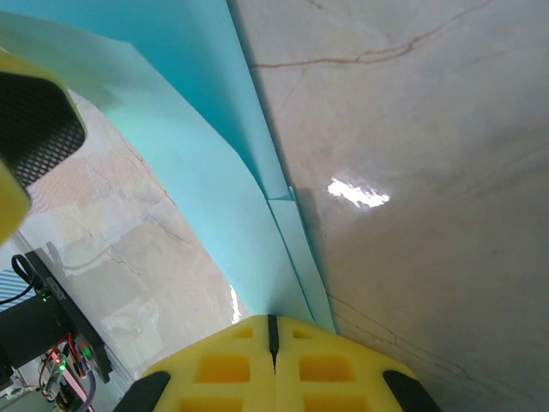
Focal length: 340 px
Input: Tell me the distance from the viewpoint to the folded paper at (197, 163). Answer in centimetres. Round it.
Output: 9
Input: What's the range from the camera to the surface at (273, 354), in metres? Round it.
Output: 0.07
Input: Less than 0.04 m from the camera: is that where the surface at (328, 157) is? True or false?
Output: False
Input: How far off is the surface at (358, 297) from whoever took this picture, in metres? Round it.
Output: 0.07
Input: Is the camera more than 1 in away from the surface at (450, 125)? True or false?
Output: True
